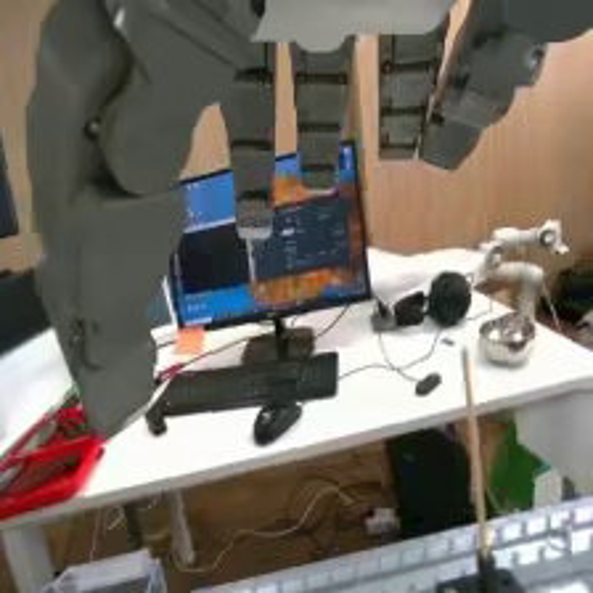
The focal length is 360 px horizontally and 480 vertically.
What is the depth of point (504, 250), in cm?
246.8
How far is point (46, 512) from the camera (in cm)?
64.2
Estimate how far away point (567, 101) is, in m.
2.521
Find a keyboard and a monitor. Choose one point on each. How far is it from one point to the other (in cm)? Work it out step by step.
Keyboard: pixel (316, 377), depth ≈ 83.2 cm
Monitor: pixel (313, 258), depth ≈ 98.6 cm
Difference in the image plane ≈ 21.7 cm
Depth difference = 98.6 - 83.2 = 15.4 cm
Distance = √(difference in the image plane² + depth difference²) = √(21.7² + 15.4²) = 26.6 cm
